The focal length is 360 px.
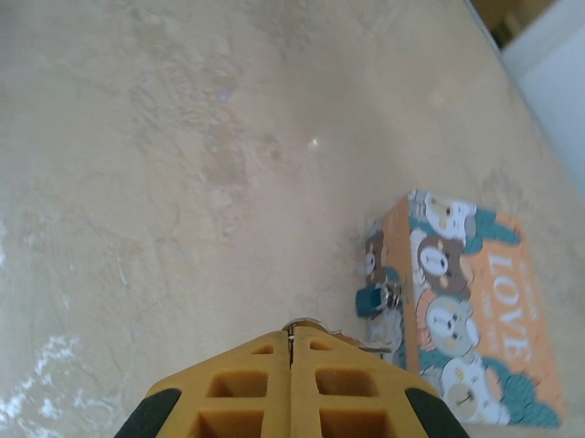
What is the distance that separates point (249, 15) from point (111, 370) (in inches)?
15.94

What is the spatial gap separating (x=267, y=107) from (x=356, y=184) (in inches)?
4.99

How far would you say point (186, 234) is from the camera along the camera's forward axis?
11.78 inches

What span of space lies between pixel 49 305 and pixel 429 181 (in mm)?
389

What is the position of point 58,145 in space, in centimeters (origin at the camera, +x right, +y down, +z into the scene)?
(-18.9, -5.8, 29.2)

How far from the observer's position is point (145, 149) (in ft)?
1.043

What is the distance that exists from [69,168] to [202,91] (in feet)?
0.478

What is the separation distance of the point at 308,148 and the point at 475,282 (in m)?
0.203

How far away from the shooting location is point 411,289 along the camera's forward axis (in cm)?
26.9

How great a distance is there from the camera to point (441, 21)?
587 mm

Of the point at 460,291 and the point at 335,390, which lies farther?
the point at 460,291

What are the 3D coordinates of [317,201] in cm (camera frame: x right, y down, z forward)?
(2.7, -1.5, 35.8)

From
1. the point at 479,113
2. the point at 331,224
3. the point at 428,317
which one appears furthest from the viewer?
the point at 479,113

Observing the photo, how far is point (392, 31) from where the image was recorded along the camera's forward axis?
52.6cm

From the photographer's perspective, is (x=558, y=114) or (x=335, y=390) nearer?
(x=335, y=390)

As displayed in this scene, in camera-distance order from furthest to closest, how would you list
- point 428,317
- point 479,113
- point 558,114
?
point 558,114 > point 479,113 > point 428,317

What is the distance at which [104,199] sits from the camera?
28.8 centimetres

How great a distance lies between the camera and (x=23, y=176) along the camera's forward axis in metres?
0.274

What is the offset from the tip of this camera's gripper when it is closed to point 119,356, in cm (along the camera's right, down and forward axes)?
(-12.0, 6.3, 15.5)

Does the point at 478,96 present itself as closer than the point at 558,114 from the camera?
Yes

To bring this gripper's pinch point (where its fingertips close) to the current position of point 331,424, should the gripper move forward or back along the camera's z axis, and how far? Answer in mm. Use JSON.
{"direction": "back", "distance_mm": 33}

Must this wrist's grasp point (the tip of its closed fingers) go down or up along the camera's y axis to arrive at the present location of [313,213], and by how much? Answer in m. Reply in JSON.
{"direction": "up", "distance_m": 0.037}

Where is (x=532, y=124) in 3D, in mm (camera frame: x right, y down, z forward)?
(376, -144, 555)

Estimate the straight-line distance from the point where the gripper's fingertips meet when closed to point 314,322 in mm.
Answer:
214

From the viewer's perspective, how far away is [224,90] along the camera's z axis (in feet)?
1.227

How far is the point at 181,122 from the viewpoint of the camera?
34.1 cm
